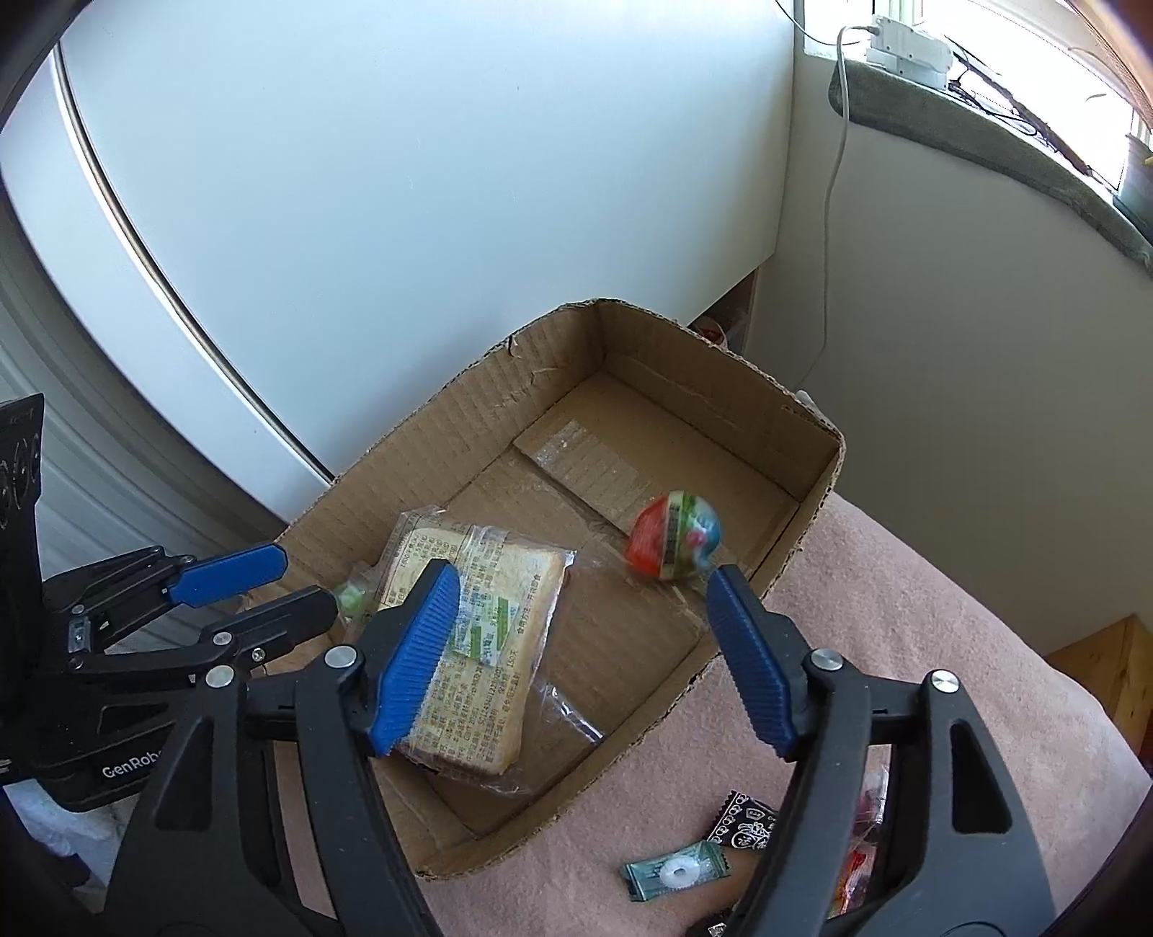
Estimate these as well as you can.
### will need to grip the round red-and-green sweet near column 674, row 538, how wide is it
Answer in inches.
1.6 in

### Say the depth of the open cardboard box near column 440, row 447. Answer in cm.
22.8 cm

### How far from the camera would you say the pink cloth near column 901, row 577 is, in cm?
18.7 cm

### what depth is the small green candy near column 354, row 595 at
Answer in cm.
21.0 cm

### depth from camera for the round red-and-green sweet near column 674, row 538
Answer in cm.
19.1 cm

